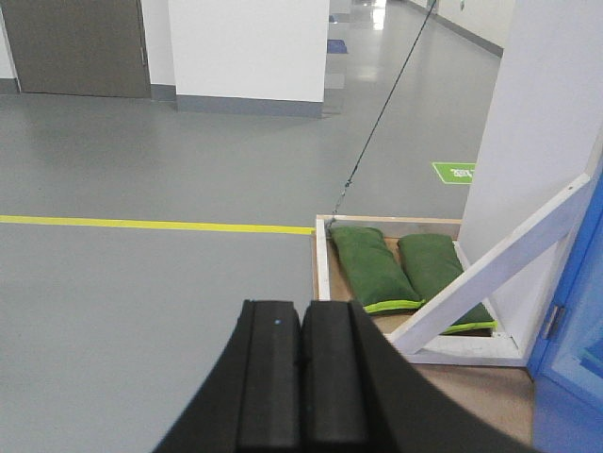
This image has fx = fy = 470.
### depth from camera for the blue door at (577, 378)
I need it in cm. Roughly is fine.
115

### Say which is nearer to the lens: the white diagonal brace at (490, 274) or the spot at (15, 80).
white diagonal brace at (490, 274)

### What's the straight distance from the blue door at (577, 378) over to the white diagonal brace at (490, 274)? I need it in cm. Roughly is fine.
34

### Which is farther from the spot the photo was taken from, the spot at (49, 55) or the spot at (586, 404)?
spot at (49, 55)

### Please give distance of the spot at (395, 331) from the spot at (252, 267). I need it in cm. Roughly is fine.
60

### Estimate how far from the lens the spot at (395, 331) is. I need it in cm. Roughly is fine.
125

